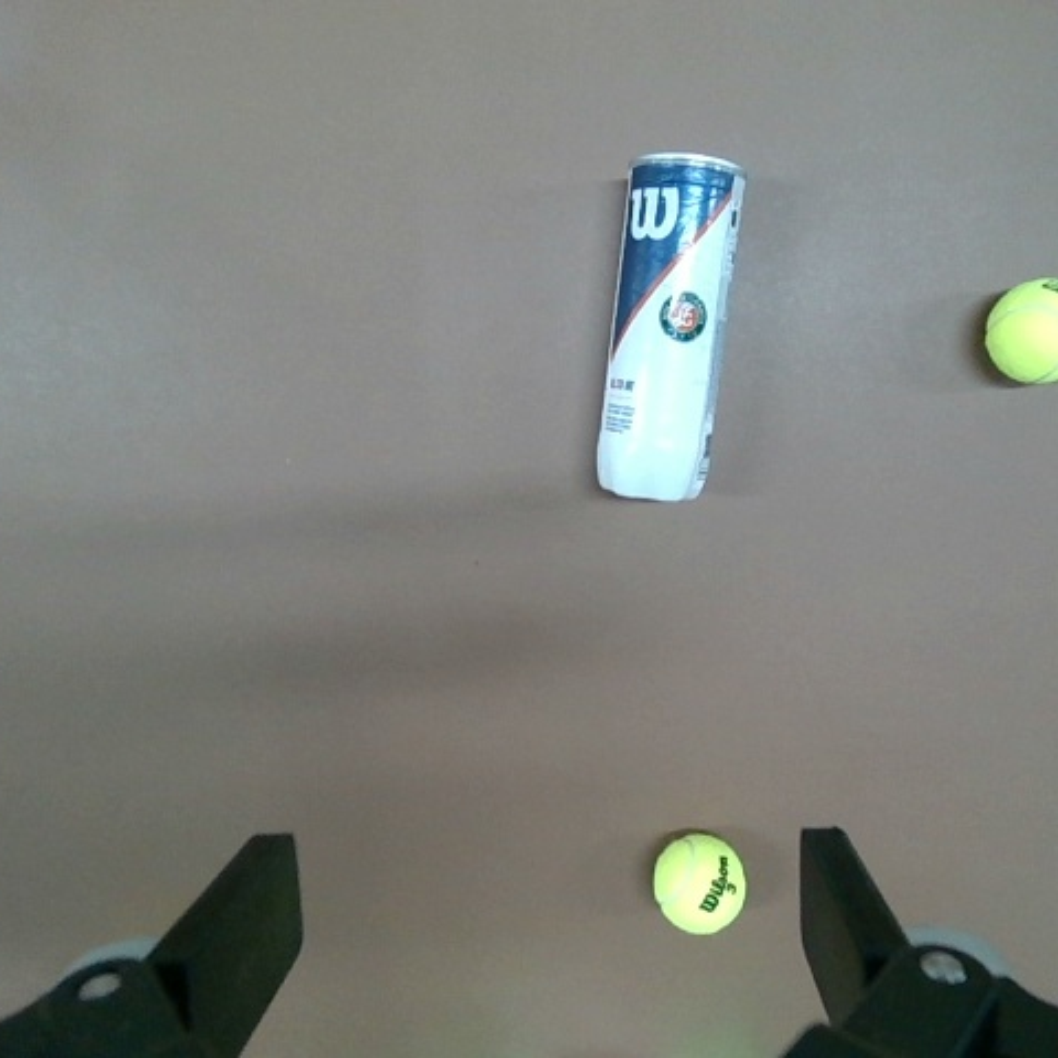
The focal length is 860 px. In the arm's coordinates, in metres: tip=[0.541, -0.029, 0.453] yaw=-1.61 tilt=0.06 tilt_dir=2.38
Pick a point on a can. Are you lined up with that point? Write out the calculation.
Can: at (682, 197)
Where the gripper would land: (612, 511)
Offset right in the image: about 0.046 m
Offset up in the image: about 0.201 m
Image right, in the arm's axes = (cos(yaw), sin(yaw)) = (cos(-1.61), sin(-1.61)) = (-0.039, -0.999)
Image up, in the arm's axes = (-sin(yaw), cos(yaw)) = (0.999, -0.039)
Move = offset right * image right + offset up * image up = 0.046 * (-0.039, -0.999) + 0.201 * (0.999, -0.039) = (0.199, -0.054) m
New position = tip + move = (0.541, -0.029) + (0.199, -0.054) = (0.740, -0.083) m
Length of the move = sqrt(0.199^2 + (-0.054)^2) = 0.206 m
Lined up (within 0.02 m)? 0.206 >= 0.02, so no
